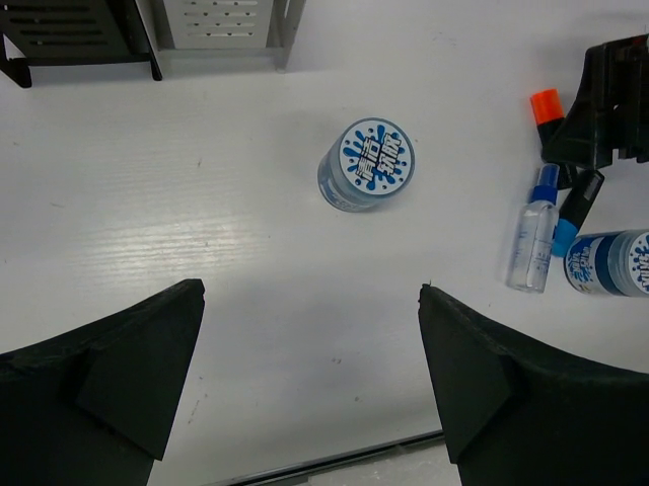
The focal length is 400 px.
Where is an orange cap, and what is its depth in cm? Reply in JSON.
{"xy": [546, 103], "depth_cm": 40.7}
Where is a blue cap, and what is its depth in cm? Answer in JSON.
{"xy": [546, 191], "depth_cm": 39.2}
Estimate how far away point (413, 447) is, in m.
0.371
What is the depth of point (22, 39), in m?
0.275
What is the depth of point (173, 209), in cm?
33.7
